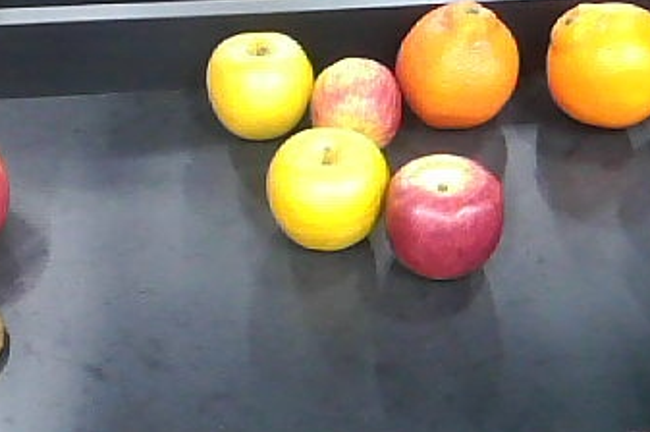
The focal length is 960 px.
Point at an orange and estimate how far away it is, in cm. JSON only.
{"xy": [456, 68], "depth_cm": 69.4}
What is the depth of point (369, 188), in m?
0.62
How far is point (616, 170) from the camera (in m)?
0.71
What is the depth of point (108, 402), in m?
0.56
